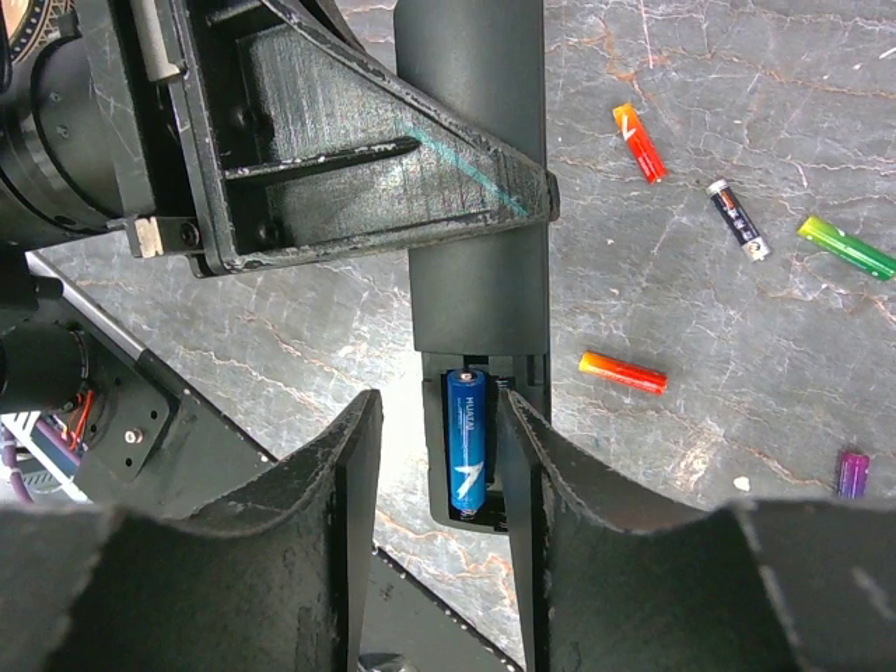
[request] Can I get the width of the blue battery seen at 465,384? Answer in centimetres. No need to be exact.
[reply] 1 cm
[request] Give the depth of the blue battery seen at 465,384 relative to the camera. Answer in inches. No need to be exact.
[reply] 6 in or so.
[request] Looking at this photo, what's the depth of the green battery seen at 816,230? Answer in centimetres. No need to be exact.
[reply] Estimated at 25 cm.
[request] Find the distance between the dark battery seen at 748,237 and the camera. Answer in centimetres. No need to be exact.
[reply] The depth is 26 cm.
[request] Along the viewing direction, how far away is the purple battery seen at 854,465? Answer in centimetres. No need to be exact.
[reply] Depth: 24 cm.
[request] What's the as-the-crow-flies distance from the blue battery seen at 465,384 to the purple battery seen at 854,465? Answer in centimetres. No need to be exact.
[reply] It comes to 21 cm.
